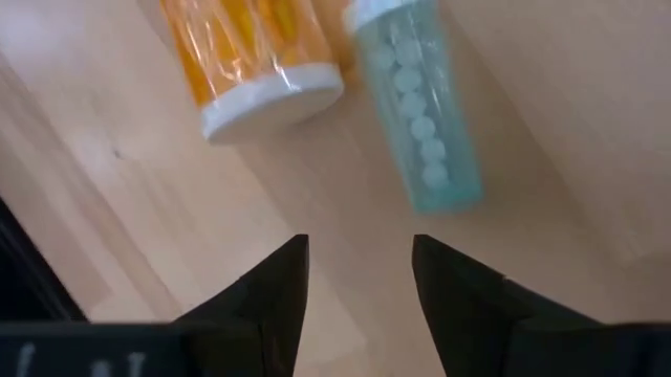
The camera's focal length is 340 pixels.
Please tell me the depth of the point at (x=484, y=227) as seen from the camera.
Answer:
12.0 cm
What distance is the point at (x=606, y=74) from the camera at?
Answer:
9.5 cm
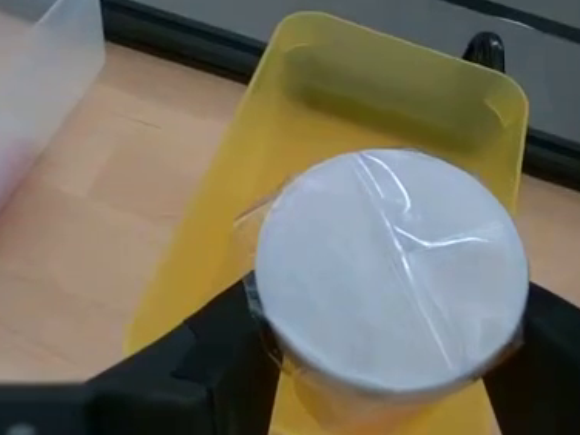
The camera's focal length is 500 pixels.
Please tell me the depth of the point at (x=520, y=364) as seen from the camera.
Answer:
7.7 cm
What distance is the point at (x=16, y=286) from the camera at?
Answer:
24.3 cm
